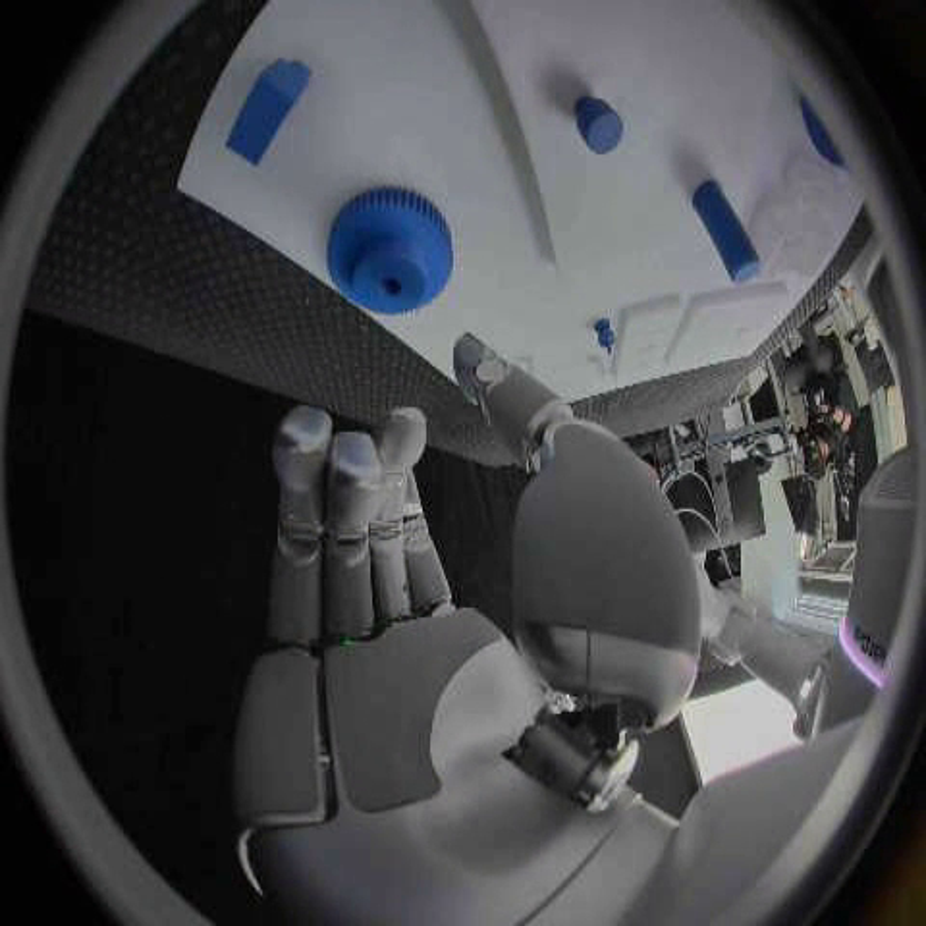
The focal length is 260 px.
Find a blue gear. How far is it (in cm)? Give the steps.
Position in the image: (390, 249)
Edges: (389, 190), (389, 313)
Size in the image = 313 - 190 = 123 px
Physical size ~ 4.5 cm
Distance = focal length * physical size / size in the image = 260 * 4.5 / 123 = 9.5 cm
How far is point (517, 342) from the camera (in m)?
0.198
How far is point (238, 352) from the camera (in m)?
0.151
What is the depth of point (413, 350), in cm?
19.9
